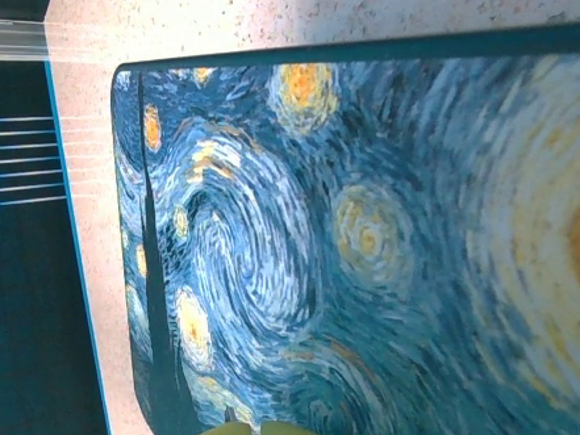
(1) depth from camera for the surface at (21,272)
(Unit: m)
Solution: About 0.660 m.
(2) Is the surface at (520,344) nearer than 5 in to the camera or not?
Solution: Yep.
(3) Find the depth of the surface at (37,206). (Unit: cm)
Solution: About 67.9 cm.
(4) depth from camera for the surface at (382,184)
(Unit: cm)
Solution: About 7.8 cm.
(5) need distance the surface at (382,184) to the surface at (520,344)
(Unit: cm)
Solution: About 2.9 cm.
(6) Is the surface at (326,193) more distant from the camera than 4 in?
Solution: Nope.
